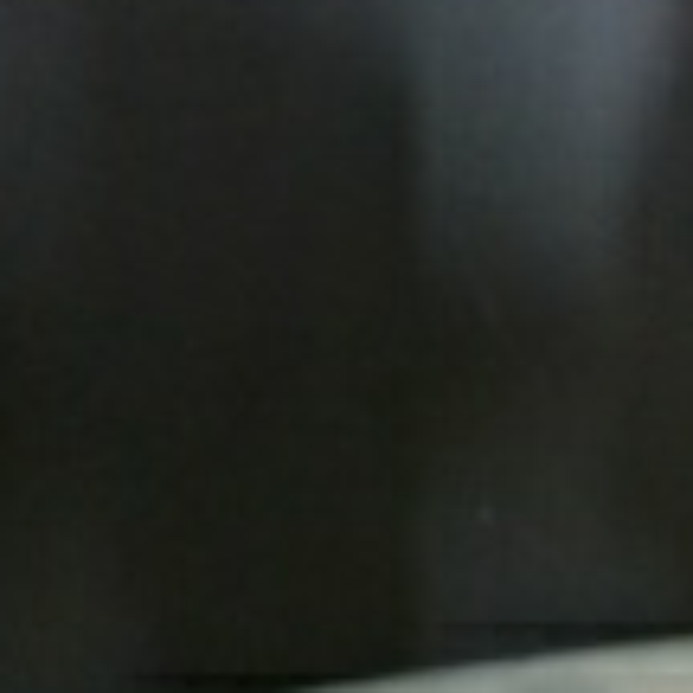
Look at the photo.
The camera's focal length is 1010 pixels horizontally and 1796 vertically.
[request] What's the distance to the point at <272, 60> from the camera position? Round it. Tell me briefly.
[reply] Somewhere near 0.07 meters.
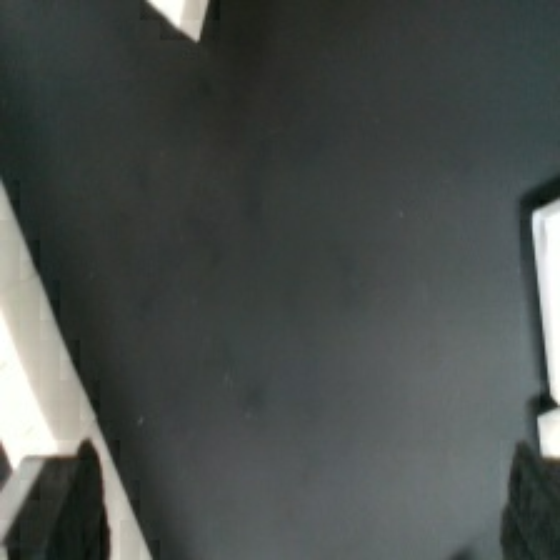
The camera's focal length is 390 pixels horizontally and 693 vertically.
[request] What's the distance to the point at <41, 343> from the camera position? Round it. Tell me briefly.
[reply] Somewhere near 0.19 meters.
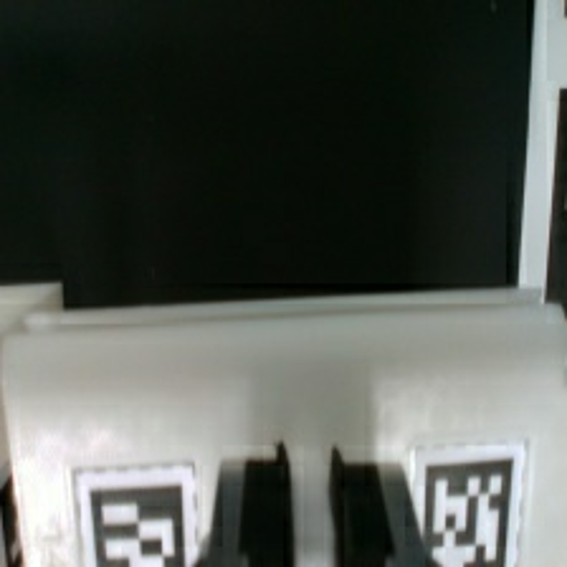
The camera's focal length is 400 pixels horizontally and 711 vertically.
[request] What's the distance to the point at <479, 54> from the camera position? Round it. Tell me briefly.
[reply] Somewhere near 0.14 meters.
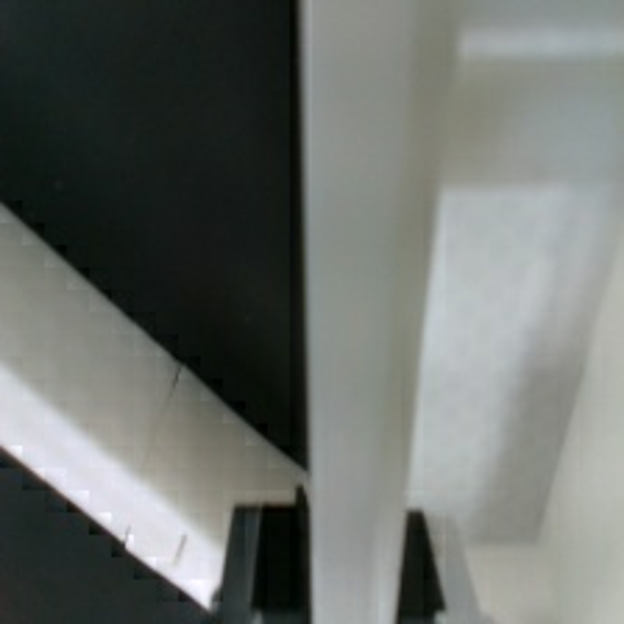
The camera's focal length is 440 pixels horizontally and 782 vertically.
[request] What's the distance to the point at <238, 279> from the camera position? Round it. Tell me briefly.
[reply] Somewhere near 0.14 meters.
